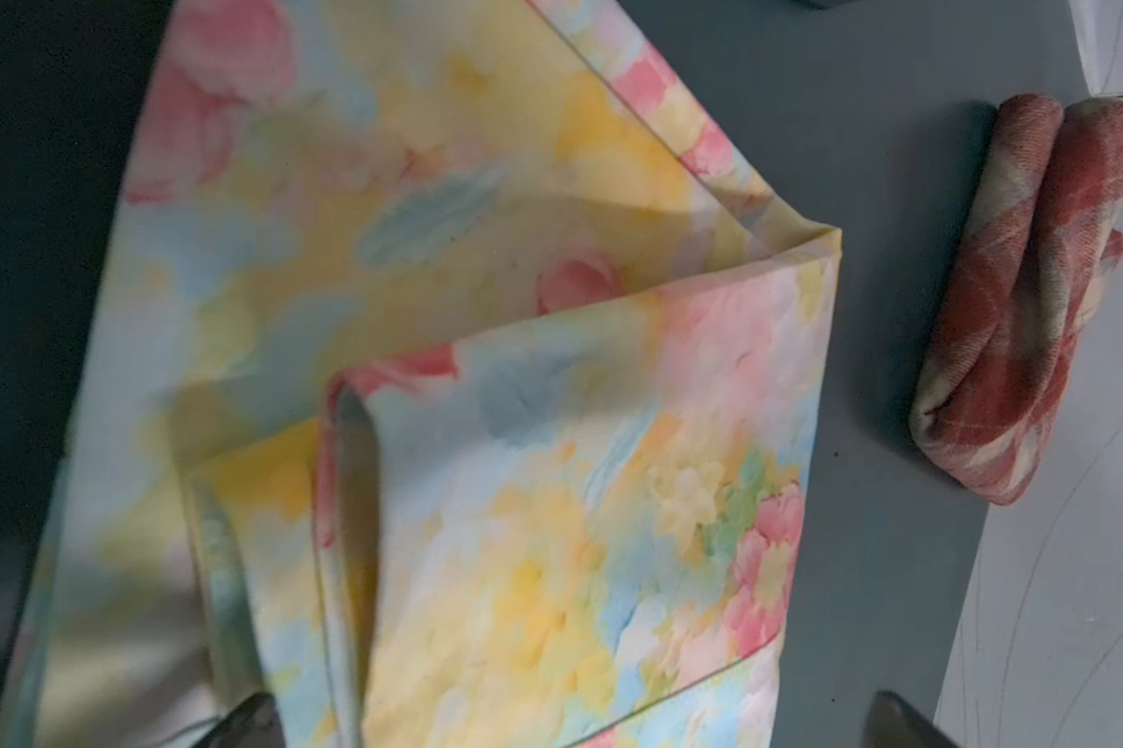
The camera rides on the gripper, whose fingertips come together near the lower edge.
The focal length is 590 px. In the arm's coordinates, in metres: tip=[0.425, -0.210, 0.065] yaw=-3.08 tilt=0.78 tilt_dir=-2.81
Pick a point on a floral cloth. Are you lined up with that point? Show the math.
Floral cloth: at (435, 477)
Spot straight below the gripper: (468, 642)
Error right in the image ≈ -0.007 m
Error up in the image ≈ 0.035 m
Image right, in the arm's axes = (cos(yaw), sin(yaw)) = (cos(-3.08), sin(-3.08)) = (-0.998, -0.062)
Image up, in the arm's axes = (-sin(yaw), cos(yaw)) = (0.062, -0.998)
Move = error right · image right + error up · image up = -0.007 · (-0.998, -0.062) + 0.035 · (0.062, -0.998) = (0.009, -0.034) m
New position = tip + move = (0.425, -0.210) + (0.009, -0.034) = (0.434, -0.244) m
Length of the move = √(0.009² + (-0.034)²) = 0.035 m
Lined up (within 0.02 m)? 0.035 ≥ 0.02, so no
